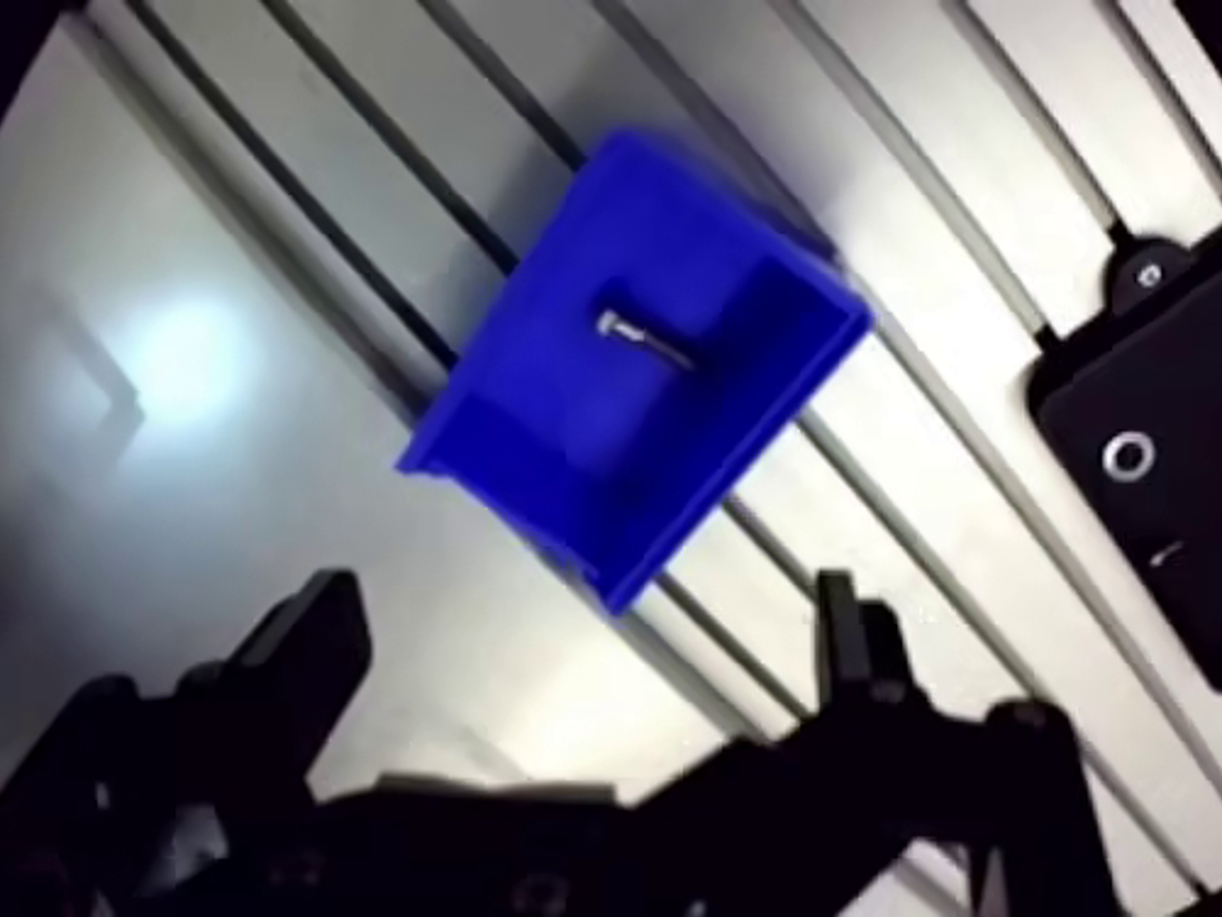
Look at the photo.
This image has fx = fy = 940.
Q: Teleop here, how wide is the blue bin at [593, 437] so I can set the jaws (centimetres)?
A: It measures about 10.3 cm.
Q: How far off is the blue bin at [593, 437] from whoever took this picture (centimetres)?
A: About 39.6 cm from the camera.
